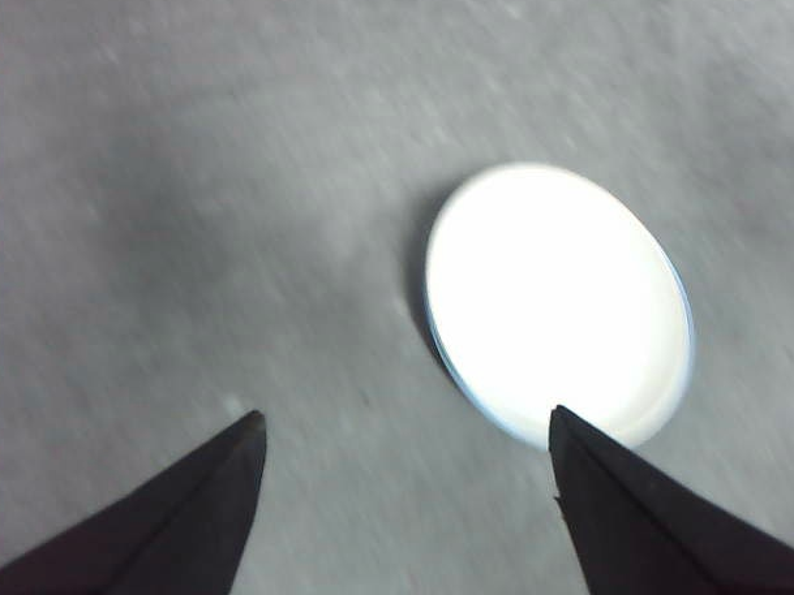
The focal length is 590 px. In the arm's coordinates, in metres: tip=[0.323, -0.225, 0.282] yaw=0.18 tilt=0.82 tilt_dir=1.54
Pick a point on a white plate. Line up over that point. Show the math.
White plate: at (557, 297)
Spot straight below the gripper: (319, 515)
Error right in the picture ≈ 0.164 m
Error up in the picture ≈ 0.151 m
Picture right, in the arm's axes = (cos(yaw), sin(yaw)) = (cos(0.18), sin(0.18)) = (0.984, 0.179)
Picture up, in the arm's axes = (-sin(yaw), cos(yaw)) = (-0.179, 0.984)
Move = error right × picture right + error up × picture up = 0.164 × (0.984, 0.179) + 0.151 × (-0.179, 0.984) = (0.134, 0.178) m
Goal = tip + move = (0.323, -0.225) + (0.134, 0.178) = (0.457, -0.047) m
Length of the move = √(0.134² + 0.178²) = 0.223 m
Lined up to begin with (within 0.02 m)? 0.223 ≥ 0.02, so no
